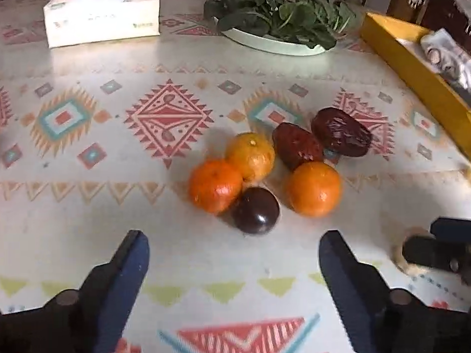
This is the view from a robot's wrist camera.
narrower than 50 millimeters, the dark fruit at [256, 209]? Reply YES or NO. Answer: YES
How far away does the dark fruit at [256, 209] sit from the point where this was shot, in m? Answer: 0.168 meters
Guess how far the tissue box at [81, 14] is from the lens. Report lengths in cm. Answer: 29.0 centimeters
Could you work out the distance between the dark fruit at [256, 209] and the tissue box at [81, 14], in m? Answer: 0.289 meters
